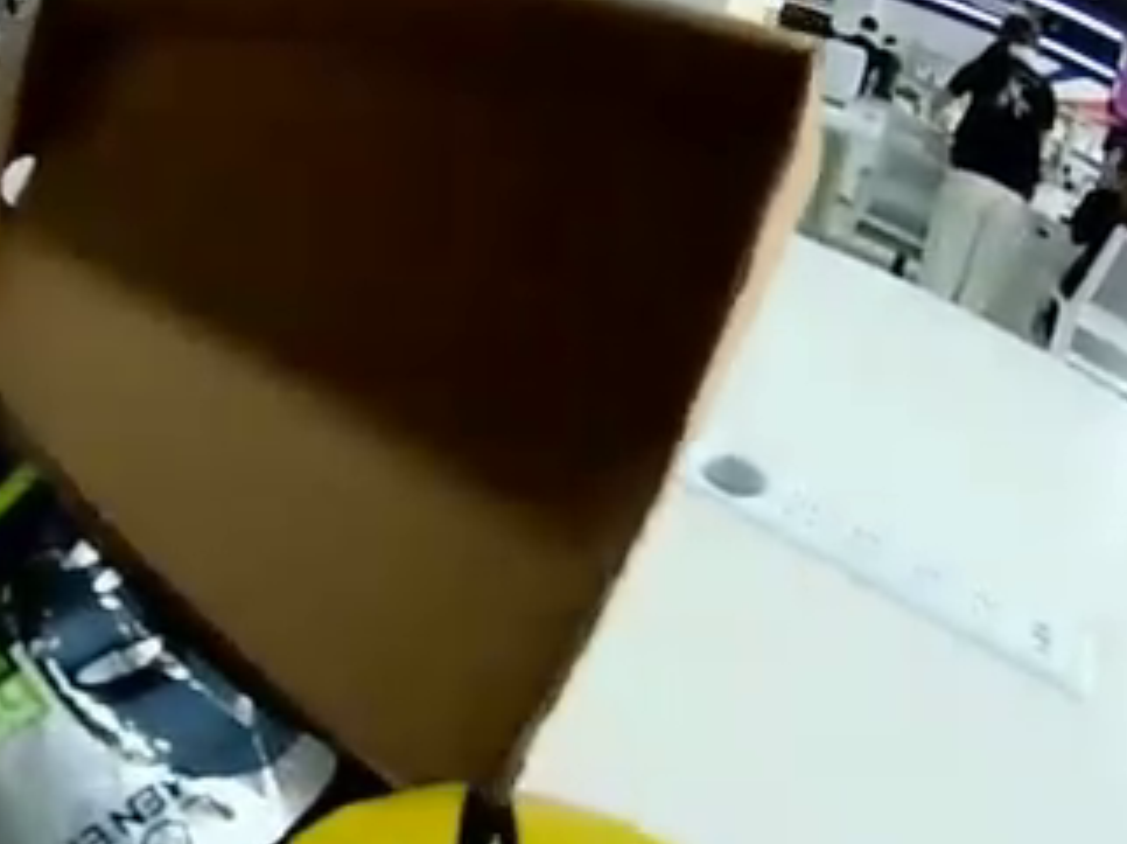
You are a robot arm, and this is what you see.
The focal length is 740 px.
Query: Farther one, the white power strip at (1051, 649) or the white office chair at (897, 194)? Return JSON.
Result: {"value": "white office chair"}
